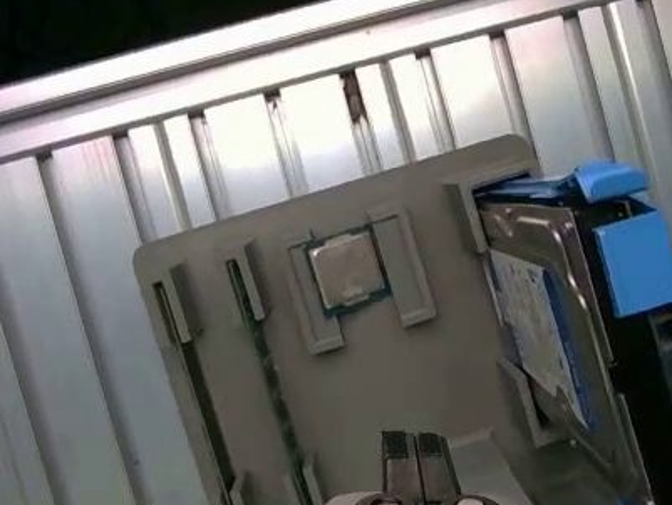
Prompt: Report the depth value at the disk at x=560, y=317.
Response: Roughly 22.2 centimetres.

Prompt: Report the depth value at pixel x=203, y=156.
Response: Roughly 34.2 centimetres.

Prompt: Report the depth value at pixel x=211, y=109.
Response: Roughly 33.6 centimetres.

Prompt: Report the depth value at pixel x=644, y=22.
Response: Roughly 33.1 centimetres.

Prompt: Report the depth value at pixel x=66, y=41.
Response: Roughly 110.1 centimetres.

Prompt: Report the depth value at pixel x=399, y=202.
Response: Roughly 32.7 centimetres.

